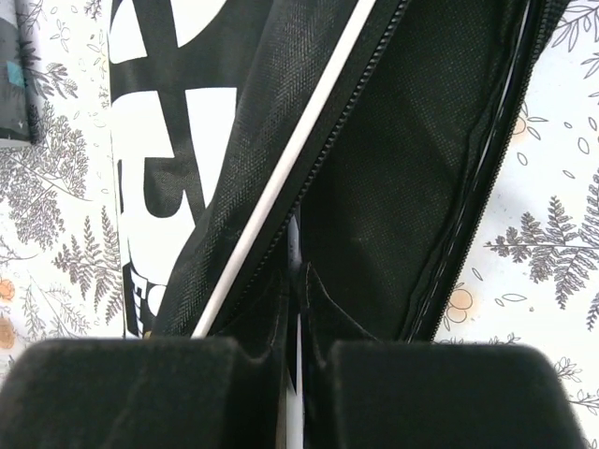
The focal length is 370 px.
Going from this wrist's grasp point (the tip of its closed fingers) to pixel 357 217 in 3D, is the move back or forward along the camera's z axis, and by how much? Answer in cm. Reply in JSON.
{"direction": "forward", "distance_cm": 2.3}

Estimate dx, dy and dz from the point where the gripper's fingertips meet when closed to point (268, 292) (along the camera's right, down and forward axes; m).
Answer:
(-0.008, 0.000, -0.037)

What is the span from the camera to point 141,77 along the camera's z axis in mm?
150

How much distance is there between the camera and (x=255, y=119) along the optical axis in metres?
0.093

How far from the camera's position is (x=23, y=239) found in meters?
0.277

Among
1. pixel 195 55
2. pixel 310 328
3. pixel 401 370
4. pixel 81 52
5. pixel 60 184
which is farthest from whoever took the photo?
pixel 60 184

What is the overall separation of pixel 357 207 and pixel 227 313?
89mm

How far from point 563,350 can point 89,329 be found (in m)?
0.287

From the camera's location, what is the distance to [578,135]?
0.146 m

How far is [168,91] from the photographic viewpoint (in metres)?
0.146

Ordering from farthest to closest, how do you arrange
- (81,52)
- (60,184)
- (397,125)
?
(60,184) → (81,52) → (397,125)

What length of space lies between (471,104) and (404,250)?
69 millimetres

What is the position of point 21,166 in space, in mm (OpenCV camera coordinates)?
(-204, -46, 267)

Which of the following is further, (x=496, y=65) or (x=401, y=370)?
(x=496, y=65)

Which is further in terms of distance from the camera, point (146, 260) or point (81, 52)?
point (81, 52)

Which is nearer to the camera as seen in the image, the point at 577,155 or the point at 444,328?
the point at 577,155

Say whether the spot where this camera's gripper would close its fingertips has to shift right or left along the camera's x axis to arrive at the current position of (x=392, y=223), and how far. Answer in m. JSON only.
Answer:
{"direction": "right", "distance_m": 0.045}

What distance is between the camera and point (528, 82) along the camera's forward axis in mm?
148

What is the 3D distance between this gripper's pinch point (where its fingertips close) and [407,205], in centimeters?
6.2

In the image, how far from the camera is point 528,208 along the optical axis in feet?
0.509

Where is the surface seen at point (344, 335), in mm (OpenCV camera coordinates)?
(10, 23, 81)

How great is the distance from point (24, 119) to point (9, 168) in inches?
1.86

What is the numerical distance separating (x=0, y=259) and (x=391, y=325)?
0.305 metres

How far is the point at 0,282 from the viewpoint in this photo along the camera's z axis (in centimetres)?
29.3

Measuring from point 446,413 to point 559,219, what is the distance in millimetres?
156

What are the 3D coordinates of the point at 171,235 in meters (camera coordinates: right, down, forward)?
(-0.053, 0.003, 0.151)

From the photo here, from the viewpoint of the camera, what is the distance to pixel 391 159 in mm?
165
